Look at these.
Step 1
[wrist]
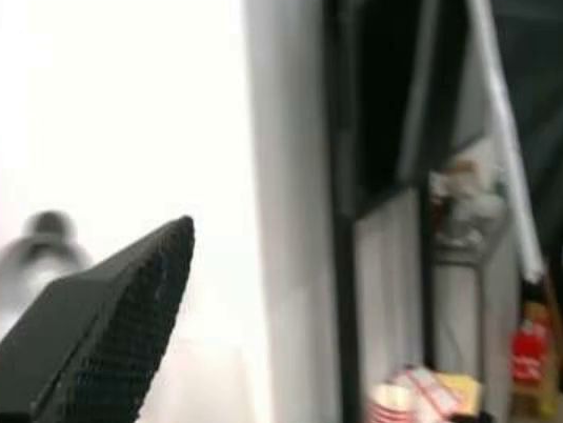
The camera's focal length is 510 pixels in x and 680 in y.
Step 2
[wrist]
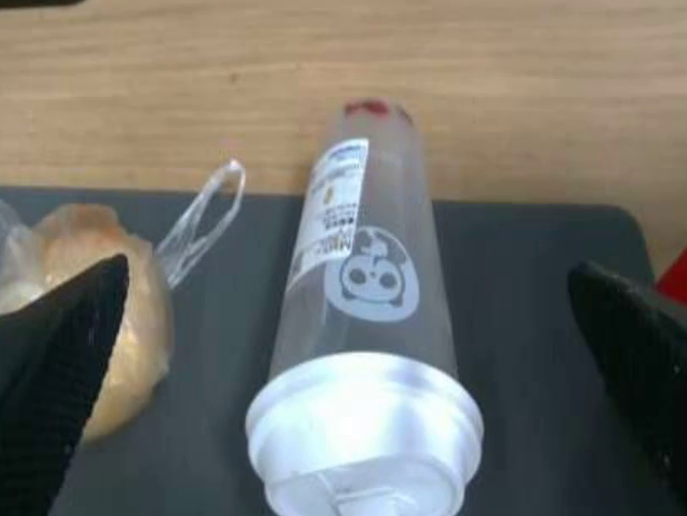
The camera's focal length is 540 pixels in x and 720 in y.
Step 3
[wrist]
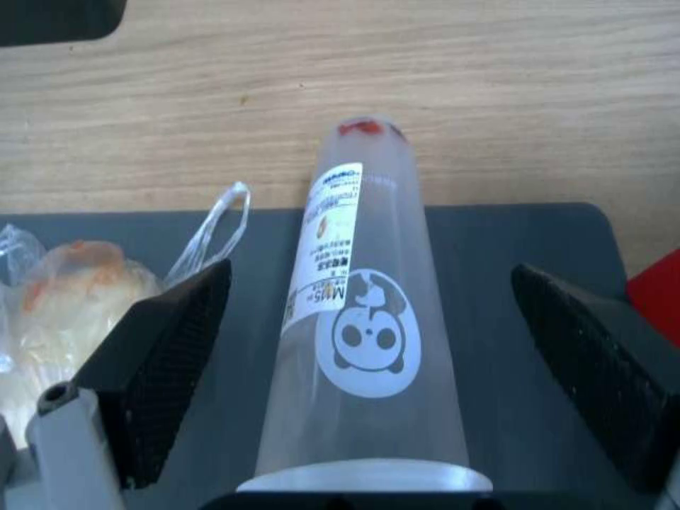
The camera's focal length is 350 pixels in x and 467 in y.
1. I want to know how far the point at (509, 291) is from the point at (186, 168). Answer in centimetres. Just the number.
21.9
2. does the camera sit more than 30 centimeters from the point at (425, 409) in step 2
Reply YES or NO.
NO
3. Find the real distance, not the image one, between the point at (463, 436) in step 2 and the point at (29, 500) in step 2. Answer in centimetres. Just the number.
14.6
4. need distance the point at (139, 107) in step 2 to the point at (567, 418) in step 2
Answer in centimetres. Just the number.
28.8
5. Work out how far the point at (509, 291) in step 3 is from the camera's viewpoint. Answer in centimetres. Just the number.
20.0
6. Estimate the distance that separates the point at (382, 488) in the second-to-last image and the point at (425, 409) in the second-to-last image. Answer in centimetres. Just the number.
3.3
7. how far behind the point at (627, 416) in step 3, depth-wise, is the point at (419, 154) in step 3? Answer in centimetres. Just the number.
16.2
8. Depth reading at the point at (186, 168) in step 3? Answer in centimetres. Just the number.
24.0
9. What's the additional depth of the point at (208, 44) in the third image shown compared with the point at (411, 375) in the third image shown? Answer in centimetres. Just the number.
17.0
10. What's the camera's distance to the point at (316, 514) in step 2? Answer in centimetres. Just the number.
21.4
